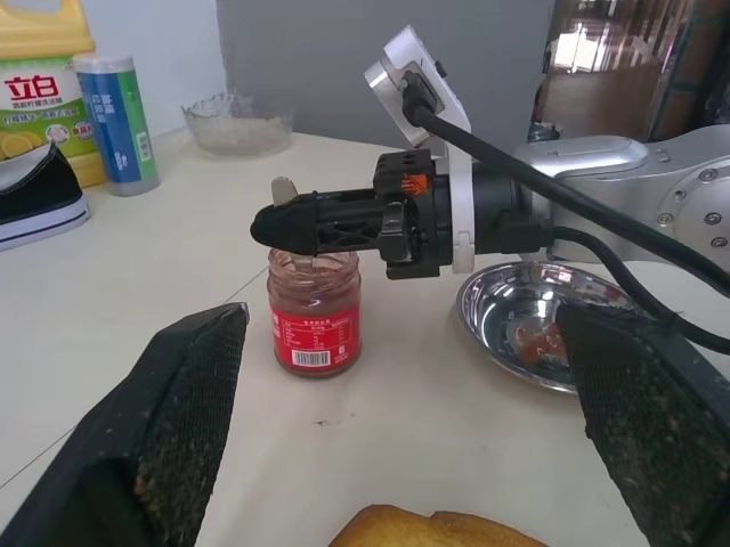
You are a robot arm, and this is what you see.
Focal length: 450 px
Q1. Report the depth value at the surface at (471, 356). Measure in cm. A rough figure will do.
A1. 30 cm.

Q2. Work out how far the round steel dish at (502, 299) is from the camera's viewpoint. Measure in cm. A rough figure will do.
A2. 34 cm.

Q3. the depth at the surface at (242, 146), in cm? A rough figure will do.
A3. 61 cm.

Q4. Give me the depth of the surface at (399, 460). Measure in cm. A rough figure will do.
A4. 24 cm.

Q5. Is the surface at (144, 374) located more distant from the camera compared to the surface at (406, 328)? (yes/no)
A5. No.

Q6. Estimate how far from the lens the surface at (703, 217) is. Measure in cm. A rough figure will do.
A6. 18 cm.

